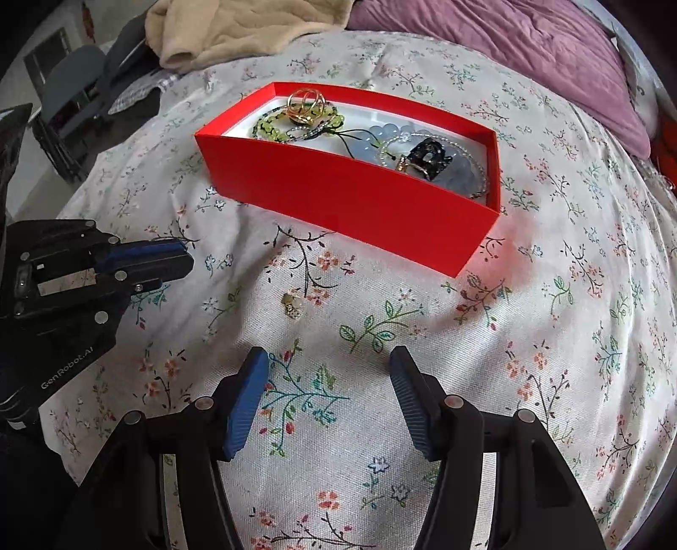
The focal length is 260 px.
Checking: how far is pixel (421, 221) from pixel (288, 288) (meters)?
0.078 m.

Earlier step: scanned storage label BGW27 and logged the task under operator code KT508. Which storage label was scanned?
BGW27

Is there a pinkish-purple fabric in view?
Yes, a pinkish-purple fabric lies at the back right.

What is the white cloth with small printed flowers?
It is a floral fabric cover spread over the surface, like a bedsheet.

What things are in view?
Red box, jewelry, small gold-coloured item, floral cloth, beige blanket, pinkish-purple fabric, gray chair, black robot grippers

